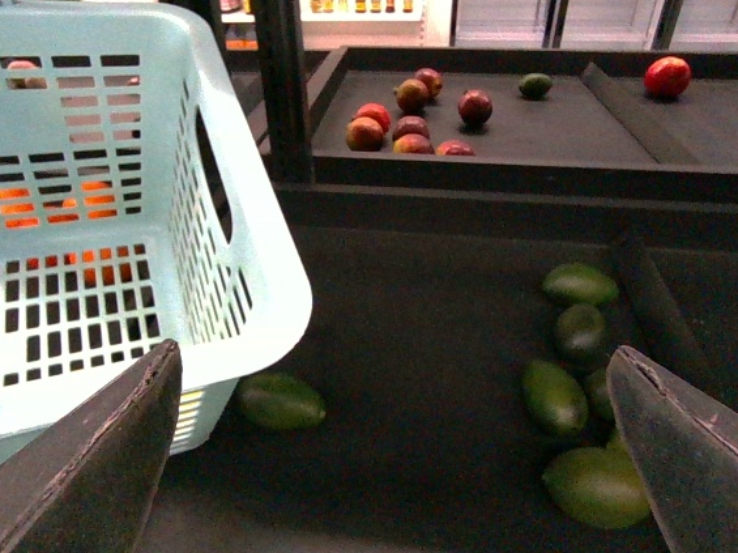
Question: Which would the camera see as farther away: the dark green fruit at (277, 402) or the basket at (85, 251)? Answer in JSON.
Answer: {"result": "dark green fruit"}

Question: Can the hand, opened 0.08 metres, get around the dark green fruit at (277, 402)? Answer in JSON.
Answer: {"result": true}

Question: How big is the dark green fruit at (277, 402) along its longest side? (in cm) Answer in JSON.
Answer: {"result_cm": 9.1}

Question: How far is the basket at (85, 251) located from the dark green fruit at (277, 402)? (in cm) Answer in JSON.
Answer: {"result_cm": 23.5}

